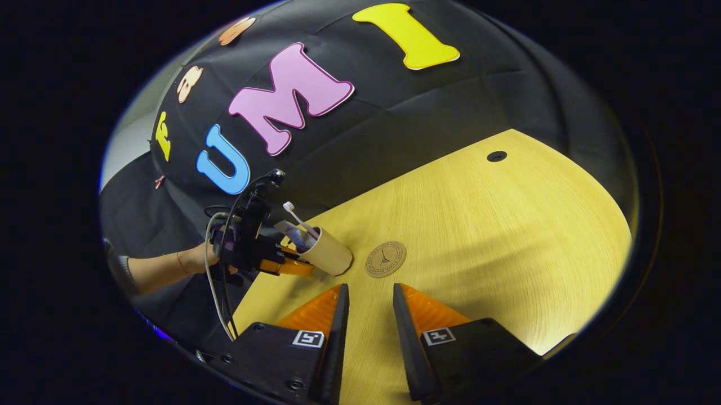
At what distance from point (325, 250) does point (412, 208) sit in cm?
22.1

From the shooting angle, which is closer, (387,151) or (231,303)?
(387,151)

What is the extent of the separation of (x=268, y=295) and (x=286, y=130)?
61.1cm

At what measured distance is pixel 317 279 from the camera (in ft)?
1.295

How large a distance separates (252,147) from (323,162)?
0.904 feet

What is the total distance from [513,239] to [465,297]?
4.36 inches

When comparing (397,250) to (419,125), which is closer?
(397,250)

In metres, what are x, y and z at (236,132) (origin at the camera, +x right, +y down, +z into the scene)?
(-0.448, -0.307, 0.475)

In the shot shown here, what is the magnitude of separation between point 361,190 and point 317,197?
176 millimetres

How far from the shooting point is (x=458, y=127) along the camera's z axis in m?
0.422

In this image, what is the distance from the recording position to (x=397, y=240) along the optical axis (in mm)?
347

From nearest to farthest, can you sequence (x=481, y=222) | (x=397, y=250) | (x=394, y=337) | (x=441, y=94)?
(x=394, y=337) < (x=481, y=222) < (x=397, y=250) < (x=441, y=94)

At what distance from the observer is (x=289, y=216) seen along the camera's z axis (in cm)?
80.0

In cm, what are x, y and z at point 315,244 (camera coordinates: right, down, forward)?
(-8.4, 7.4, 31.1)

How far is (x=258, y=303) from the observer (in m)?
0.490

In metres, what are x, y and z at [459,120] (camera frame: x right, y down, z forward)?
(0.278, -0.283, 0.403)

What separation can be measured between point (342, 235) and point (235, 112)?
598 millimetres

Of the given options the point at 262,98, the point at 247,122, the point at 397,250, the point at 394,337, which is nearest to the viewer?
the point at 394,337

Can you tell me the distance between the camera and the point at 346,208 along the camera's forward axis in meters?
0.649

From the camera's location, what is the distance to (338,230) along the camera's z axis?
0.543m

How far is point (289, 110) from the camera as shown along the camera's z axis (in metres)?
0.429

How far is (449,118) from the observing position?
1.331 ft

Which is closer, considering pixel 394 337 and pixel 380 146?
pixel 394 337
